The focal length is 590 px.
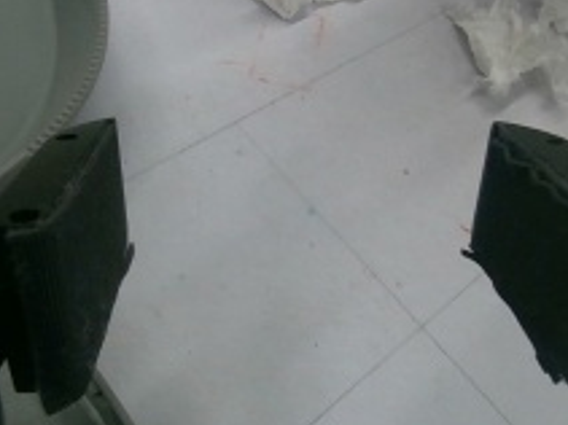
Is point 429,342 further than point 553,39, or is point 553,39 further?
point 553,39

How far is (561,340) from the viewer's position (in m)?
0.088

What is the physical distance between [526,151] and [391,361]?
0.092 metres

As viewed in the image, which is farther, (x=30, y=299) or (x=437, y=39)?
(x=437, y=39)

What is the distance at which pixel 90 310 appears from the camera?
86mm

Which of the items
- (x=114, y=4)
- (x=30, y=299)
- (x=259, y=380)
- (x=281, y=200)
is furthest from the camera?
(x=114, y=4)

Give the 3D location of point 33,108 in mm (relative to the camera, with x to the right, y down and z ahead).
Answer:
(-83, -34, 192)

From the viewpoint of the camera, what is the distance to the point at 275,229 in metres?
0.188

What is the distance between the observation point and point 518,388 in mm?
175

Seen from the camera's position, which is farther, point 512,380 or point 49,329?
point 512,380

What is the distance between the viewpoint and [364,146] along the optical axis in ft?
0.695

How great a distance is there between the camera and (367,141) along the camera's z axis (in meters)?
0.213

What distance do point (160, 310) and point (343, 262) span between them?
59 mm

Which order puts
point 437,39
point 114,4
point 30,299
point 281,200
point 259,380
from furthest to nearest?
point 437,39 > point 114,4 > point 281,200 > point 259,380 > point 30,299

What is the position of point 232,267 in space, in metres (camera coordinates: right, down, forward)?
(-0.016, 0.017, 0.178)

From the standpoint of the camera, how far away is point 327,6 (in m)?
0.246

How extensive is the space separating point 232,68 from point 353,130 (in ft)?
0.168

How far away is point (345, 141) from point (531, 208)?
12.1cm

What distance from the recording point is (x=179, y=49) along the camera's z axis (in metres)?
0.220

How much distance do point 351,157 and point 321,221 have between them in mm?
30

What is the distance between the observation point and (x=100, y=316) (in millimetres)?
92

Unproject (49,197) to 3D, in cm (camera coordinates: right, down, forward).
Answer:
(-3.3, -0.2, 8.0)
